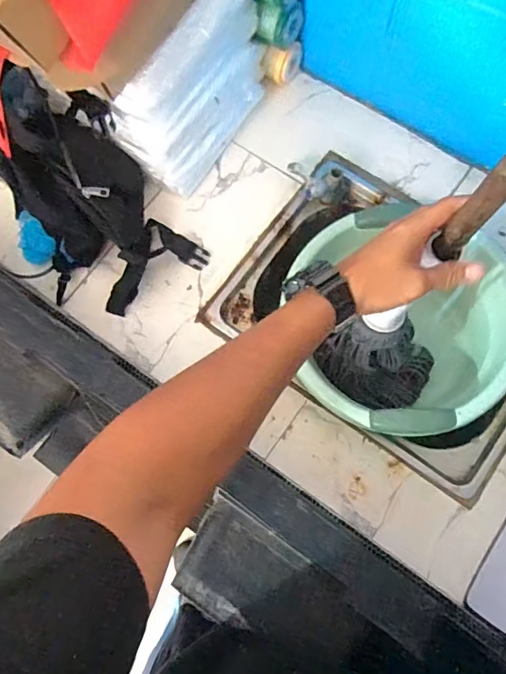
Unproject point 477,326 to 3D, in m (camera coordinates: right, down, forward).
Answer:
(0.357, -0.016, 0.775)

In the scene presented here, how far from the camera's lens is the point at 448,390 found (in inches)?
32.19

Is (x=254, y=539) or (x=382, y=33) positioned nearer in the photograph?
(x=254, y=539)

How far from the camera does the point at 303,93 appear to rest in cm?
87.0

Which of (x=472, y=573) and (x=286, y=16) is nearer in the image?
(x=472, y=573)

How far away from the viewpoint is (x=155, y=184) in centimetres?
82.6

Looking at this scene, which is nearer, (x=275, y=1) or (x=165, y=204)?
(x=275, y=1)

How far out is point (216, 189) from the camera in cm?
82.5

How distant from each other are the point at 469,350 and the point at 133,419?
63.2cm

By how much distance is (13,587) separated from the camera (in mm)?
233

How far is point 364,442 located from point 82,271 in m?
0.511

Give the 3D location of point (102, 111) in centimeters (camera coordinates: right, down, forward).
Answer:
(-20.2, -30.1, 67.0)

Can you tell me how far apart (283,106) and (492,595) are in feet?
2.673

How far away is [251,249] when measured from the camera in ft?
2.624

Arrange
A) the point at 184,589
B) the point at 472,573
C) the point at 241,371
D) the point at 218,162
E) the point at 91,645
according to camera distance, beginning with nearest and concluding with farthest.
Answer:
the point at 91,645 < the point at 241,371 < the point at 184,589 < the point at 472,573 < the point at 218,162

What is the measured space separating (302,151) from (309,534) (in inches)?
24.21

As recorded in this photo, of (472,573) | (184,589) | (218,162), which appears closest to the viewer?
(184,589)

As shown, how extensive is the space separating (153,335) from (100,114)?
314 millimetres

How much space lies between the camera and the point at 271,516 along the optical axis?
574mm

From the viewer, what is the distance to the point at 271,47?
80.3 cm

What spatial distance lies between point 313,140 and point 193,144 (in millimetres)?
218

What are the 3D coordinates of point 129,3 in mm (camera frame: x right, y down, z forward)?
(-123, -331, 500)

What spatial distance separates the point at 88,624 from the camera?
0.251 metres
